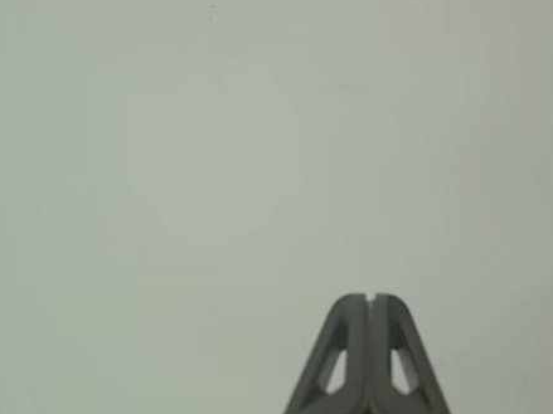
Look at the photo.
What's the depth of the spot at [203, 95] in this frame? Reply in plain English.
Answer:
59.0 cm or so.
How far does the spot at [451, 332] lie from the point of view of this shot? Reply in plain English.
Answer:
Approximately 65.3 cm.
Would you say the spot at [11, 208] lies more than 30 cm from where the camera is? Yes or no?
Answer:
yes
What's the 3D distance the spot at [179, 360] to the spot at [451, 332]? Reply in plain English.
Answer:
~30.8 cm
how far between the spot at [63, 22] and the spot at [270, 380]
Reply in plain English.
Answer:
It's about 41.5 cm.
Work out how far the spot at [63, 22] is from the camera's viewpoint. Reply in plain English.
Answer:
Looks like 58.2 cm.
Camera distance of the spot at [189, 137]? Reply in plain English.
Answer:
Depth: 60.7 cm.
